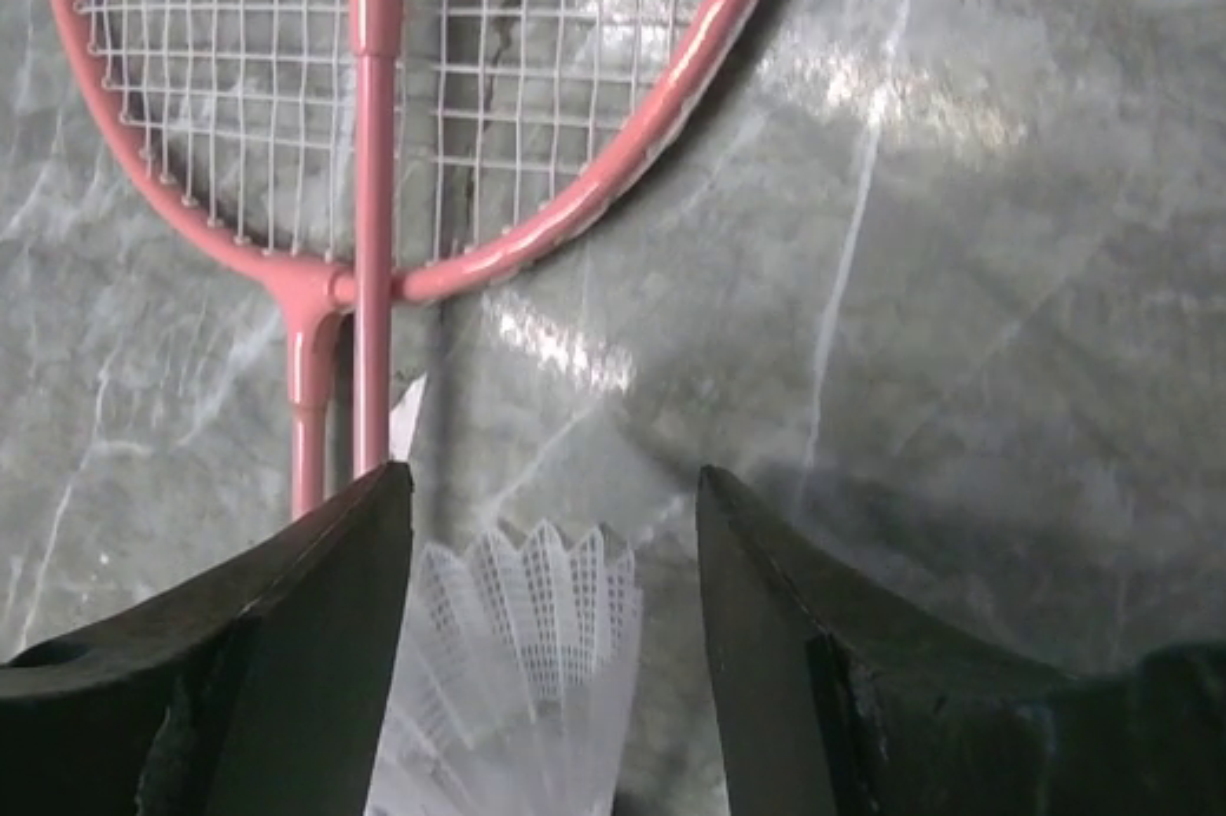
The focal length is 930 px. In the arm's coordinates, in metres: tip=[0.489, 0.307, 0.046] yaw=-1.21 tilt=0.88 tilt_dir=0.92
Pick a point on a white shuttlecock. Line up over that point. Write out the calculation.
White shuttlecock: at (505, 798)
Spot straight below the gripper: (628, 457)
Gap right in the picture: about -0.009 m
Gap up in the picture: about -0.057 m
Picture right, in the arm's axes = (cos(yaw), sin(yaw)) = (cos(-1.21), sin(-1.21)) = (0.353, -0.936)
Picture up, in the arm's axes = (-sin(yaw), cos(yaw)) = (0.936, 0.353)
Move = gap right * picture right + gap up * picture up = -0.009 * (0.353, -0.936) + (-0.057) * (0.936, 0.353) = (-0.057, -0.012) m
Goal = tip + move = (0.489, 0.307) + (-0.057, -0.012) = (0.432, 0.295) m
Length of the move = sqrt((-0.057)^2 + (-0.012)^2) = 0.058 m
Lined up before moving (within 0.02 m)? 0.058 >= 0.02, so no
